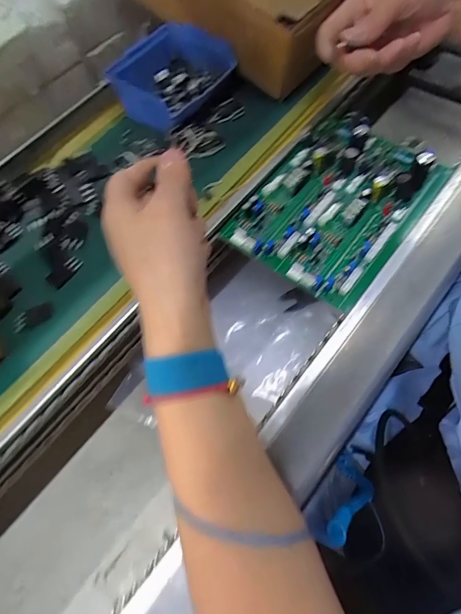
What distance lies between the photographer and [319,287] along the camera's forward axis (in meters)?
0.30

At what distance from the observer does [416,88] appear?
1.743 feet

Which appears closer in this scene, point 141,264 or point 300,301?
point 141,264

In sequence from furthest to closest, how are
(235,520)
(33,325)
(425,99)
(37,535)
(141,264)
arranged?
(425,99), (37,535), (33,325), (141,264), (235,520)

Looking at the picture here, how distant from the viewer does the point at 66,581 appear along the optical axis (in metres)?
0.32

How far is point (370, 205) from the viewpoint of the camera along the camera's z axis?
0.32 meters

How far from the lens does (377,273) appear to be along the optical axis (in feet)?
0.96

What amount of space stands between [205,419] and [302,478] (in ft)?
0.30

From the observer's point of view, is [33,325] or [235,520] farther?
[33,325]

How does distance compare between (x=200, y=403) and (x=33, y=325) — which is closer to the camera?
(x=200, y=403)

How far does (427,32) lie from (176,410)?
0.37 m

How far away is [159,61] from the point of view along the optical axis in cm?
39.5

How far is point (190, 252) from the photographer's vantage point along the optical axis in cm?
19.0

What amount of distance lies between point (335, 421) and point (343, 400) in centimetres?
1.6

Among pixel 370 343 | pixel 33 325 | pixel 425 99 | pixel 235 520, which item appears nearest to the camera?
pixel 235 520

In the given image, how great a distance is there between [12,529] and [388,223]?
0.43 metres

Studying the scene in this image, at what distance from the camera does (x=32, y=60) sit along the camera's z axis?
0.42 m

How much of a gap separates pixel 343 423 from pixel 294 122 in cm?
28.4

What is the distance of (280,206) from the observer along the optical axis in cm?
33.4

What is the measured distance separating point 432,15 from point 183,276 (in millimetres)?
322

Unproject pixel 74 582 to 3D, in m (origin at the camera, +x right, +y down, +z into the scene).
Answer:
(-0.137, 0.241, 0.323)

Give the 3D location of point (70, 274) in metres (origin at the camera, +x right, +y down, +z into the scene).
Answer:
(-0.139, -0.028, 0.319)

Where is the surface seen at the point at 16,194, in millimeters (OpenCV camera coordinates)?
(-209, -110, 359)
